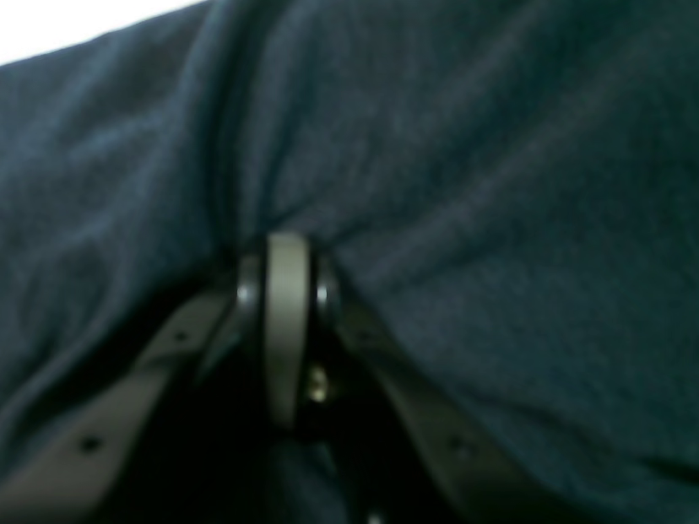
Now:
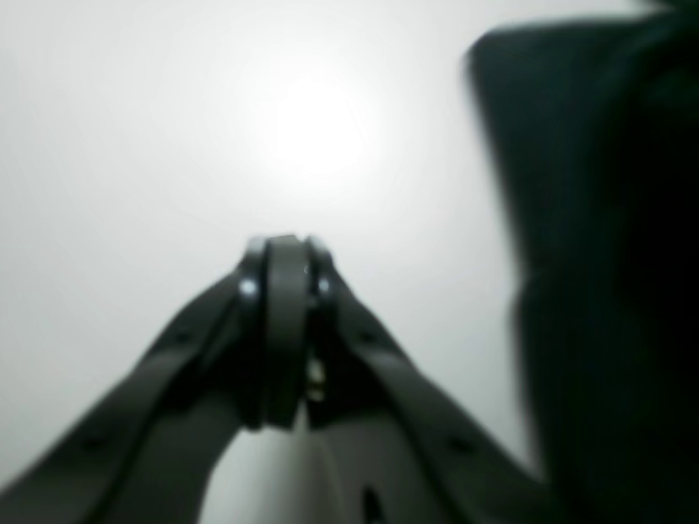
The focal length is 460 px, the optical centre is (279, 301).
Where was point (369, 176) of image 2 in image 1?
out of view
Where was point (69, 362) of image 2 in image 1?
out of view
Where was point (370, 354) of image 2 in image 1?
on the gripper
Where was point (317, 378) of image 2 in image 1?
on the gripper
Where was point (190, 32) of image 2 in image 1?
out of view
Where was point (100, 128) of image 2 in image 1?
out of view
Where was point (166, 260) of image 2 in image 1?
out of view
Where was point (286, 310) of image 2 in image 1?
moved
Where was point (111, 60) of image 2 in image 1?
out of view
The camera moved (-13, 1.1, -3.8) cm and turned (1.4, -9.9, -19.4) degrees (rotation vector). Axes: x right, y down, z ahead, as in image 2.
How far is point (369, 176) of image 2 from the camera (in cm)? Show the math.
In image 1: out of view, so can't triangulate
Depth by eye ~ 17.8 cm
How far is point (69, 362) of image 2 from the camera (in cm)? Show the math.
In image 1: out of view, so can't triangulate
Depth by eye ~ 18.9 cm
